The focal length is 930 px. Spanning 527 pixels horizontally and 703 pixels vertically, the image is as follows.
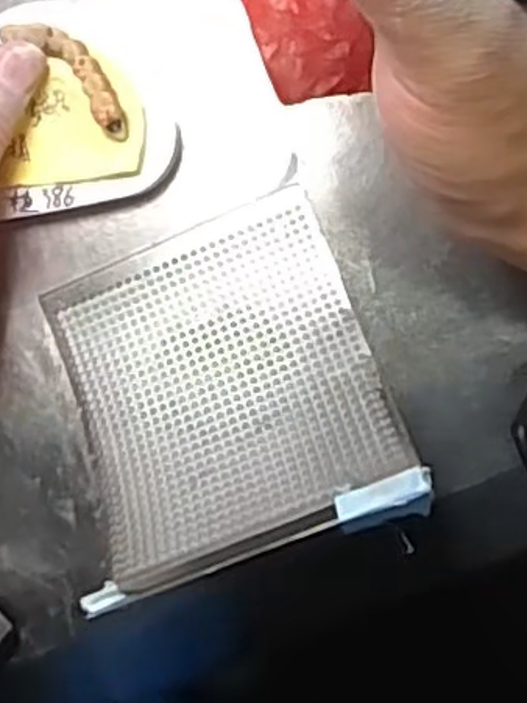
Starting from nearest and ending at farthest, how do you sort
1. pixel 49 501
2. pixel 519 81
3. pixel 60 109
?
1. pixel 519 81
2. pixel 60 109
3. pixel 49 501

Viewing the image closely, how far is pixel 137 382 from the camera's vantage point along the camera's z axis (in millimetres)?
314

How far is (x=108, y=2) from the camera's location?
320mm

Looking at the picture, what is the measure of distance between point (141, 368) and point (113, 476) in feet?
0.121

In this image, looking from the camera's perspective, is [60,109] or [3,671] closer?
[60,109]

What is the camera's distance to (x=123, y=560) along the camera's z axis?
0.934 feet

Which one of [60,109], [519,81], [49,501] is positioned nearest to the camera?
[519,81]

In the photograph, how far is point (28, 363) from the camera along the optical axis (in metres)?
0.332

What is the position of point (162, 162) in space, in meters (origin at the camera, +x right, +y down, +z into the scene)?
(-0.034, -0.064, 0.306)

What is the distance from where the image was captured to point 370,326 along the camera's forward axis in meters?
0.319

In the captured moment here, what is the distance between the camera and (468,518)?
0.335 m

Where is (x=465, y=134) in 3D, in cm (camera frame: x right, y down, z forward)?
(4.1, -4.4, 18.7)

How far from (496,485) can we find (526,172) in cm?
15.7

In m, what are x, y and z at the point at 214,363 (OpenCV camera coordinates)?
(-0.017, 0.003, 0.313)

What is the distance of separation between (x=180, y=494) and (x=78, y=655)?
0.367 feet

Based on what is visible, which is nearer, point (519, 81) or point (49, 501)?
point (519, 81)

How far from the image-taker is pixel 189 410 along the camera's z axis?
30.8cm

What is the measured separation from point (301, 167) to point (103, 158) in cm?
6.7

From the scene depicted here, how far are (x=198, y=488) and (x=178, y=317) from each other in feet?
0.197

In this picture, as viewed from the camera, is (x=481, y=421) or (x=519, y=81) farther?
(x=481, y=421)

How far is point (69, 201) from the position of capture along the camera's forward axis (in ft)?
1.014

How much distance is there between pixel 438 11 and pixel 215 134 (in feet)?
0.543

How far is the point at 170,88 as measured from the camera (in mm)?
322
